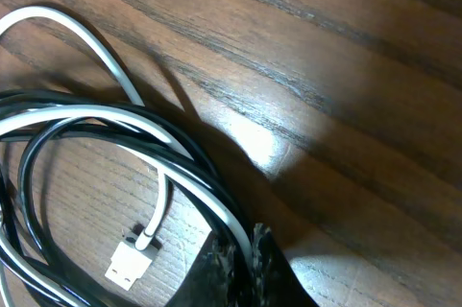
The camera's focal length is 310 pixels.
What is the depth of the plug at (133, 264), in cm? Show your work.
True span ~ 1.4 cm
Edges: (114, 252), (144, 271)
Apparent span = sqrt((144 - 114)**2 + (271 - 252)**2) = 36 px
Distance = focal length * true span / apparent span = 310 * 1.4 / 36 = 12.1 cm
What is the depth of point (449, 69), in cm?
6.4
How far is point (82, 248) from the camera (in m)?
0.135
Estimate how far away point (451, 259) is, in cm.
7.7
